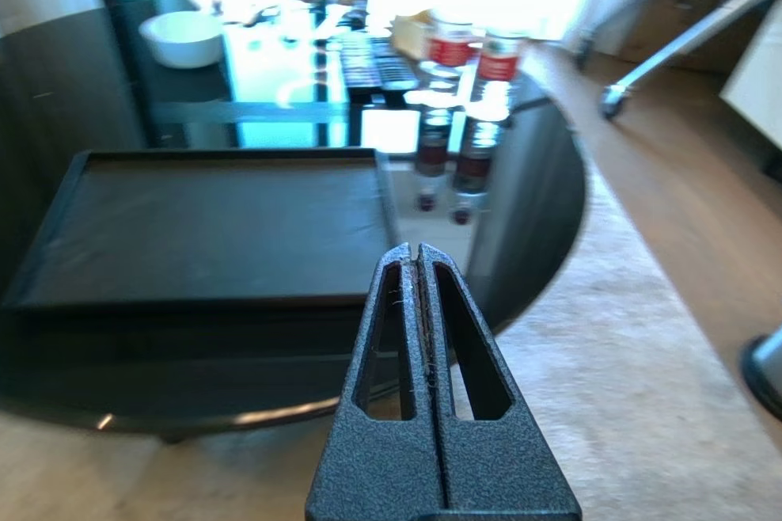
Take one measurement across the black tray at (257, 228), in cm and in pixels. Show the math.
Real span ≈ 32.9 cm
Edges: (39, 231), (395, 227)
Apparent span = √((395 - 39)² + (231 - 227)²) = 356 px
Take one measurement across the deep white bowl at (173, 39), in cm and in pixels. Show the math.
Real span ≈ 10.6 cm
Edges: (146, 41), (222, 38)
Apparent span = √((222 - 146)² + (41 - 38)²) = 76 px
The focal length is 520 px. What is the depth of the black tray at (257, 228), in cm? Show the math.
Distance = focal length × real span / apparent span = 520 × 32.9 / 356 = 48.1 cm
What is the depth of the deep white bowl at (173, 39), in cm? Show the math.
Distance = focal length × real span / apparent span = 520 × 10.6 / 76 = 72.5 cm
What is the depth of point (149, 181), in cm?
54.2
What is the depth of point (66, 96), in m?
0.652
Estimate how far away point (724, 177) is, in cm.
150.0
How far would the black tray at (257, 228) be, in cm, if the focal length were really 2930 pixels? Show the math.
Distance = focal length × real span / apparent span = 2930 × 32.9 / 356 = 270.8 cm
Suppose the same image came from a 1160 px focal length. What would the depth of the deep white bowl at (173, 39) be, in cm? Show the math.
Distance = focal length × real span / apparent span = 1160 × 10.6 / 76 = 161.8 cm
